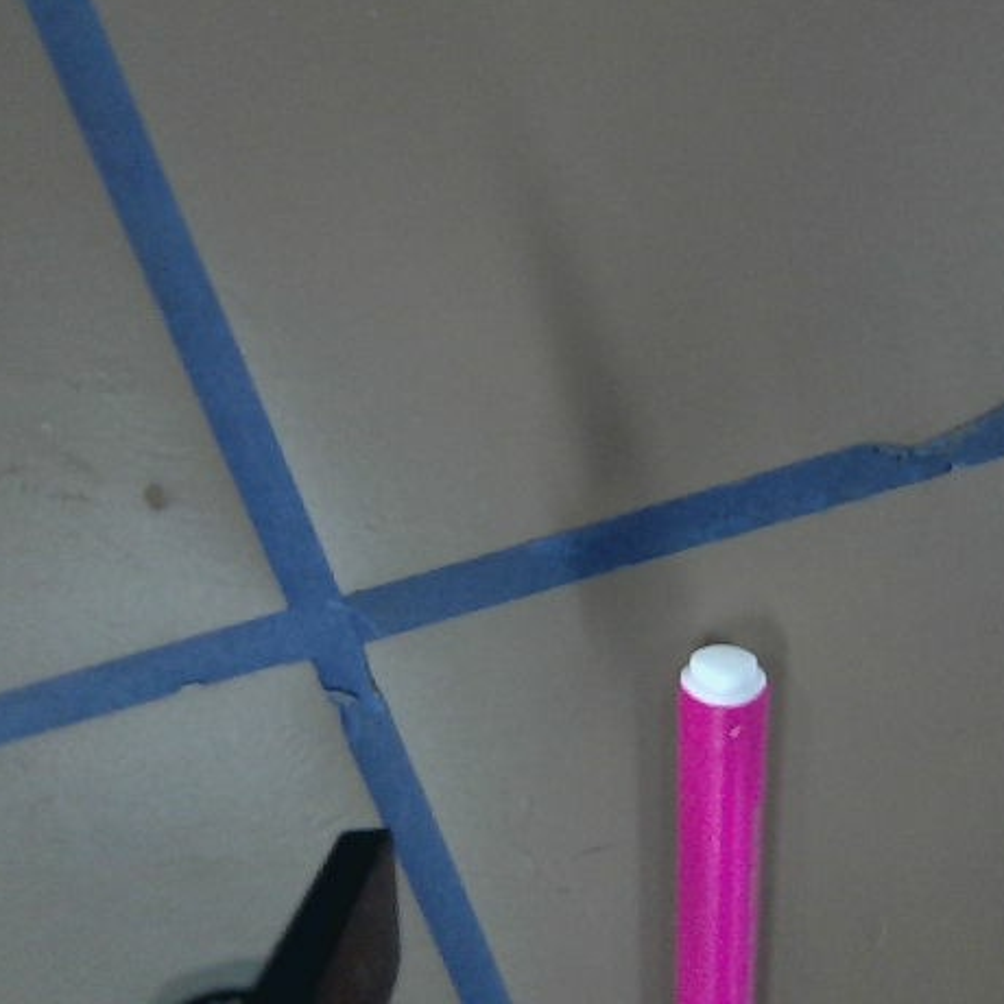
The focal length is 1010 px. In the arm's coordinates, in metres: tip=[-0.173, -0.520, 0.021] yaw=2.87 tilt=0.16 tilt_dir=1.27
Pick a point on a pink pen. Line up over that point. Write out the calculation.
Pink pen: pixel (721, 682)
Where the gripper would land: (689, 768)
Error right in the image ≈ 0.005 m
Error up in the image ≈ 0.018 m
Image right, in the arm's axes = (cos(yaw), sin(yaw)) = (cos(2.87), sin(2.87)) = (-0.963, 0.268)
Image up, in the arm's axes = (-sin(yaw), cos(yaw)) = (-0.268, -0.963)
Move = error right × image right + error up × image up = 0.005 × (-0.963, 0.268) + 0.018 × (-0.268, -0.963) = (-0.010, -0.016) m
Target = tip + move = (-0.173, -0.520) + (-0.010, -0.016) = (-0.183, -0.536) m
Distance to move = √((-0.010)² + (-0.016)²) = 0.019 m
Lined up before moving (within 0.02 m)? 0.019 < 0.02, so yes
